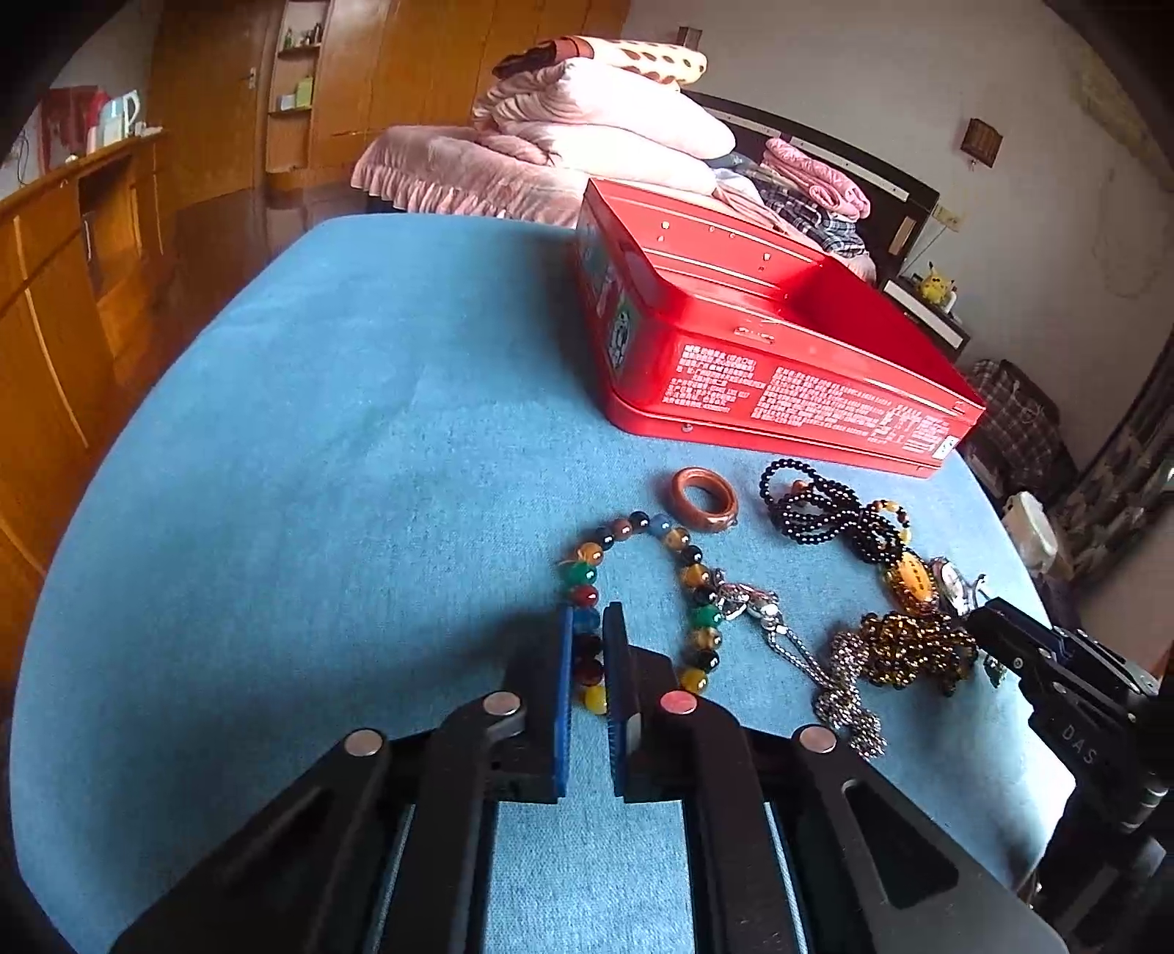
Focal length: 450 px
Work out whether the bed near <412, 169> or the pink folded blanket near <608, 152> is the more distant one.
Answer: The bed.
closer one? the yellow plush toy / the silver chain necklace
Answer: The silver chain necklace.
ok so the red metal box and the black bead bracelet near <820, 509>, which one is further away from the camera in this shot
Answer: The black bead bracelet.
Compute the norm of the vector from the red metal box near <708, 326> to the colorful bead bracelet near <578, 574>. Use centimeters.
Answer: 9.9 cm.
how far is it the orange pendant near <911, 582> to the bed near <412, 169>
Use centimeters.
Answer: 175.2 cm.
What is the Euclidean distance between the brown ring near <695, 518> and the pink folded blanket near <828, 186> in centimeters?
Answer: 180.7 cm.
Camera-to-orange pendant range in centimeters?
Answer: 16.7 cm.
